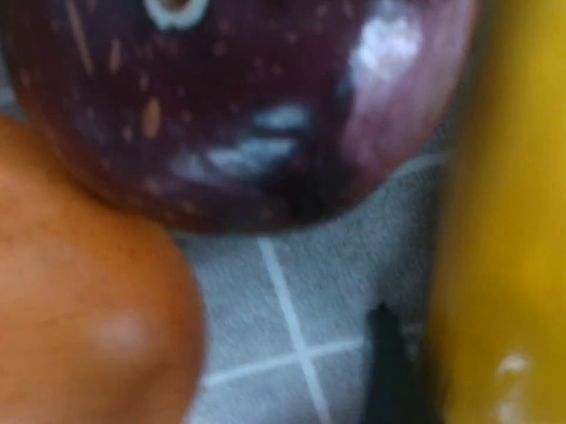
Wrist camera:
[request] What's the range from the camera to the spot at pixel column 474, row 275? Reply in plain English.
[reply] Somewhere near 99 mm.
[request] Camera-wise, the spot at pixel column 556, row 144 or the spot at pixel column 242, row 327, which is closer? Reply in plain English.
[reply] The spot at pixel column 556, row 144 is closest.
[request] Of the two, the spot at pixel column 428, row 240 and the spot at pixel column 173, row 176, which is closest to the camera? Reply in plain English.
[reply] The spot at pixel column 173, row 176 is the nearer one.
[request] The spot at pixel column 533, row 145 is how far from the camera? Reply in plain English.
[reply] It's about 89 mm away.
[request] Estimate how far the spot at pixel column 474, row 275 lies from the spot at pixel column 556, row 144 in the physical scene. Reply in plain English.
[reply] Close to 27 mm.
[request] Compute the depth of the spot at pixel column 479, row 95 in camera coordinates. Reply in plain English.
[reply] Depth: 96 mm.
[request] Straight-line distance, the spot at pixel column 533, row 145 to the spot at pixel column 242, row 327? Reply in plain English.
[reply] The distance is about 75 mm.
